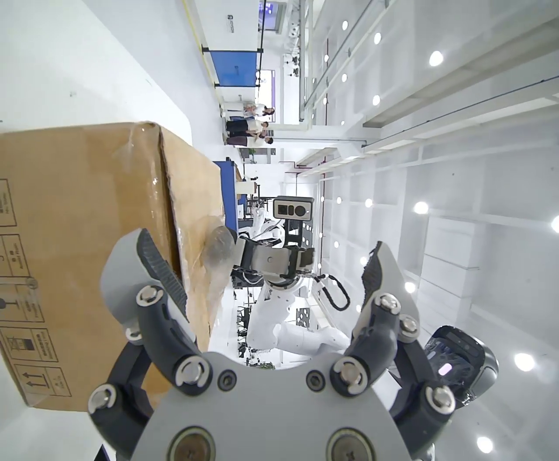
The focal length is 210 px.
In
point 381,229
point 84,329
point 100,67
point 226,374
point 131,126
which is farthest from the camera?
point 381,229

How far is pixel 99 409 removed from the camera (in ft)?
0.192

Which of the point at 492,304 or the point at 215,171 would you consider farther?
the point at 492,304

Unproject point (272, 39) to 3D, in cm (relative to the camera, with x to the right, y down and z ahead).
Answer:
(0.7, -578.3, 584.3)

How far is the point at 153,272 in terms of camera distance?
8.8 centimetres

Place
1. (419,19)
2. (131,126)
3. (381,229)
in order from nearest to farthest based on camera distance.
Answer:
1. (131,126)
2. (419,19)
3. (381,229)

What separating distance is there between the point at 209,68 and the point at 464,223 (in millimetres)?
5993

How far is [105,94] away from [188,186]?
28.0 centimetres

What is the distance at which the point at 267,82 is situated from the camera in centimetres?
641.3

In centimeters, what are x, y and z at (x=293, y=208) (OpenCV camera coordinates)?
(3.5, -4.5, 34.2)

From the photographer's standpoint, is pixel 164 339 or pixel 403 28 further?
pixel 403 28

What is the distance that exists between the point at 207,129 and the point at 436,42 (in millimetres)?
4433

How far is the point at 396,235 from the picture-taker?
16.961ft

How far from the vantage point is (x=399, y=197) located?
5.071m

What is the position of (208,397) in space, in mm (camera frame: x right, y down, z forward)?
(-17, 43, 54)

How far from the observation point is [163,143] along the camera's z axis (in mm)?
135

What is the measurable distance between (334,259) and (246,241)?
7.961m

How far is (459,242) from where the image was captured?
13.165 feet

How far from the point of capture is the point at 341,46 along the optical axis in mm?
4962

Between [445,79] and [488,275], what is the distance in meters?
3.626

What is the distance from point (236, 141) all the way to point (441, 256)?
591.0cm

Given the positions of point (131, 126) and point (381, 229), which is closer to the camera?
point (131, 126)

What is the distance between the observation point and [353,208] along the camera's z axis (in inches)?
268.92
